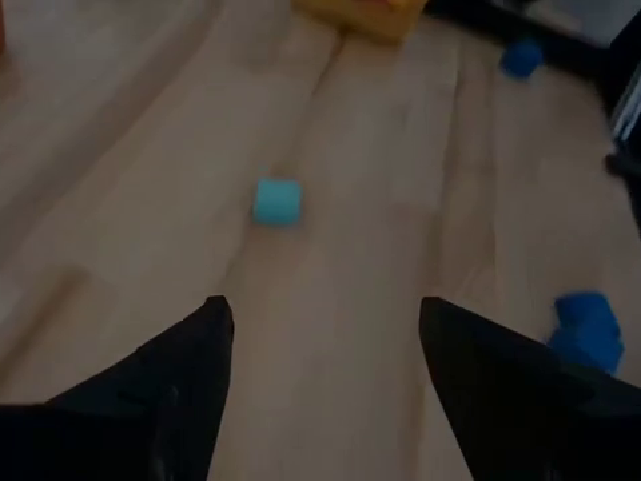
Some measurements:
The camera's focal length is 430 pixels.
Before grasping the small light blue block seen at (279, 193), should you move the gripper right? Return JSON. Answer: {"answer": false}
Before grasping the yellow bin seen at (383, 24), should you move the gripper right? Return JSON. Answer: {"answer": true}
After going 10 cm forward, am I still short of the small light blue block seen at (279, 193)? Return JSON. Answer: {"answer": true}
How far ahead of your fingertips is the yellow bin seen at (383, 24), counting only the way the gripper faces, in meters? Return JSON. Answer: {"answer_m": 0.422}
